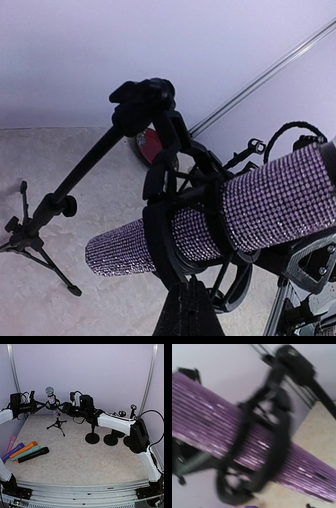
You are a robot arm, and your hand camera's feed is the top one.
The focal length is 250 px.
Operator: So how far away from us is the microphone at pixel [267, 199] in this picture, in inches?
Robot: 4.6 in.
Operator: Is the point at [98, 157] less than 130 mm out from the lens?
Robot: No.
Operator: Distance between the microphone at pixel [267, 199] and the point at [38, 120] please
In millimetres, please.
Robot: 436 mm.
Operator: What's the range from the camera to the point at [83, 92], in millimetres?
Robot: 430 mm.
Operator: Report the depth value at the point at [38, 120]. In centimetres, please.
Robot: 41.9 cm.
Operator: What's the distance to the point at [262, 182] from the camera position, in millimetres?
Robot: 123 mm.
